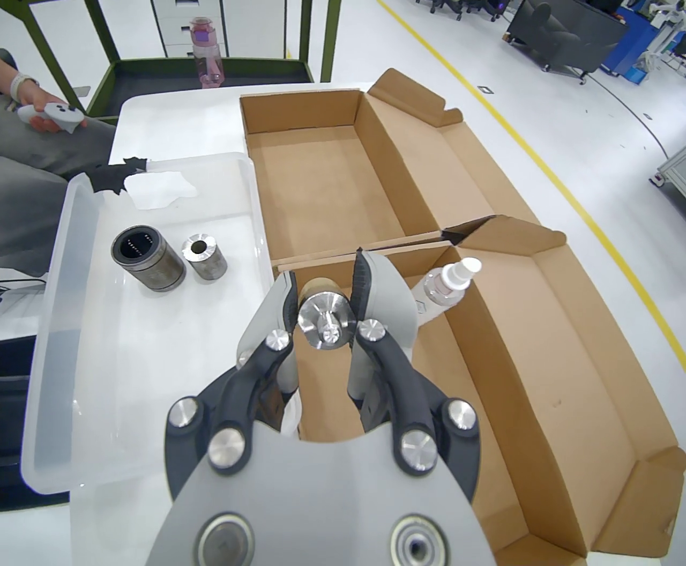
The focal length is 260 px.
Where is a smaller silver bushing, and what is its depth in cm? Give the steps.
Position in the image: (203, 257)
Edge pixels: (193, 235), (215, 280)
Size in the image = √((215 - 193)² + (280 - 235)²) = 50 px
Actual size ≈ 5.9 cm
Distance = focal length · actual size / size in the image = 260 · 5.9 / 50 = 30.7 cm
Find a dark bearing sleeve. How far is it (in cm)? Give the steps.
Position in the image: (147, 257)
Edge pixels: (133, 275), (166, 242)
Size in the image = √((166 - 133)² + (275 - 242)²) = 47 px
Actual size ≈ 4.9 cm
Distance = focal length · actual size / size in the image = 260 · 4.9 / 47 = 27.1 cm
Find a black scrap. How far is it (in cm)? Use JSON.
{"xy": [114, 175], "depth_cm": 27.4}
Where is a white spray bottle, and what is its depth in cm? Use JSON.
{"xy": [447, 282], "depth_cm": 22.2}
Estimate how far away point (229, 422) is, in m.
0.062
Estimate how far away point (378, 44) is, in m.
2.130
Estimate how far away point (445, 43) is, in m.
2.348
